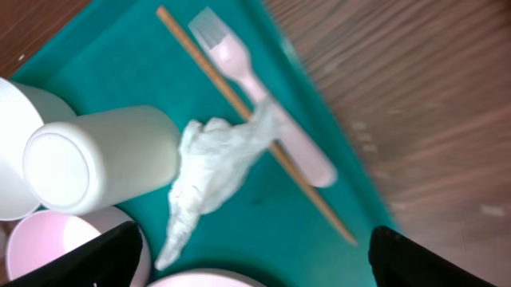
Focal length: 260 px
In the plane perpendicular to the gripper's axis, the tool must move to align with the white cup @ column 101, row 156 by 8.9 centimeters left and 0.0 centimeters up.
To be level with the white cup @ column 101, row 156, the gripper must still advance 5.9 centimeters.
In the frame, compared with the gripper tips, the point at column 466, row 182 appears higher.
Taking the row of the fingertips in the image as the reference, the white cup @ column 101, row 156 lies above it.
